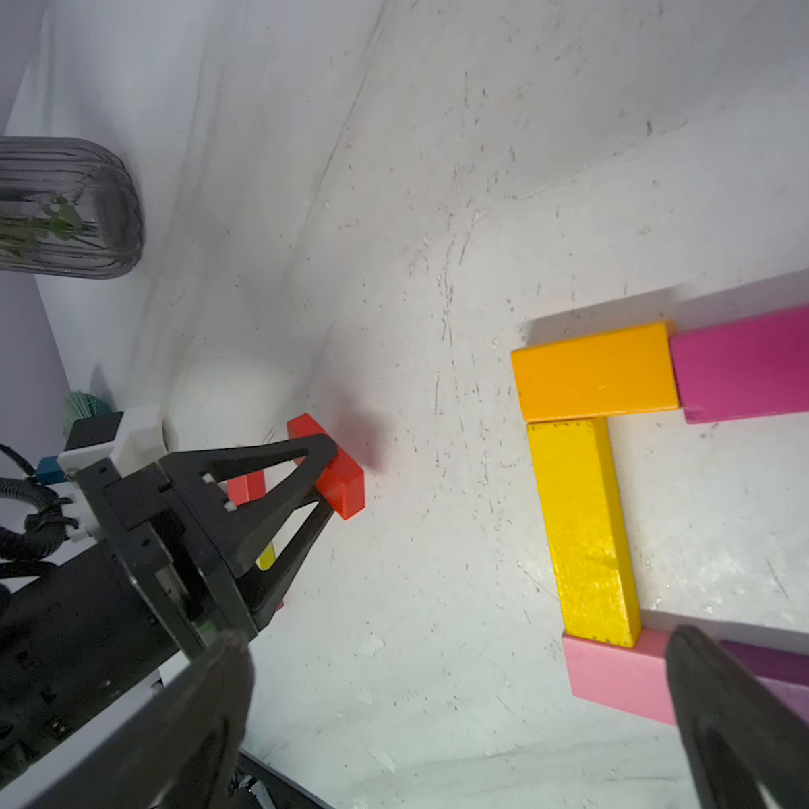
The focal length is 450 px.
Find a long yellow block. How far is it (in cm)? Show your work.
Location: (567, 445)
Endpoints: (565, 421), (605, 642)
Span in the image = √((605 − 565)² + (642 − 421)²) = 225 px
Real span ≈ 9.0 cm
Depth = focal length × real span / span in the image = 450 × 9.0 / 225 = 18.0 cm
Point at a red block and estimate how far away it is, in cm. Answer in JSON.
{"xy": [343, 476], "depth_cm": 25.2}
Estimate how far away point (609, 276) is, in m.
0.174
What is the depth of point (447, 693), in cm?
27.9
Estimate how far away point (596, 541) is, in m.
0.183
